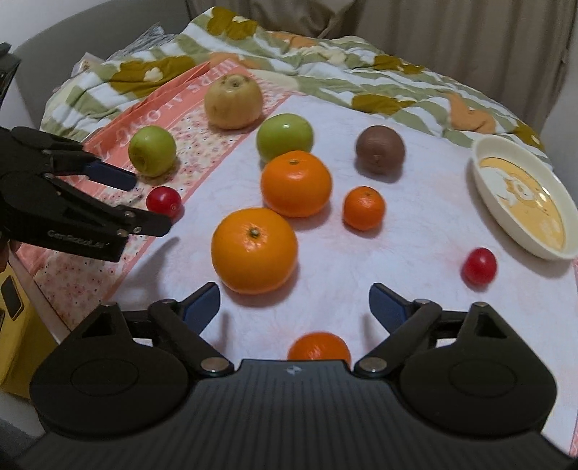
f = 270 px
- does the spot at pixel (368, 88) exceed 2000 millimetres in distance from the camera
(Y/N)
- N.
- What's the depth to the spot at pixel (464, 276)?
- 19.4 centimetres or so.
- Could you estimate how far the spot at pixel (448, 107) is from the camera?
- Depth: 67.1 centimetres.
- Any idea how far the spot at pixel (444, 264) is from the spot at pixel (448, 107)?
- About 70.1 centimetres.
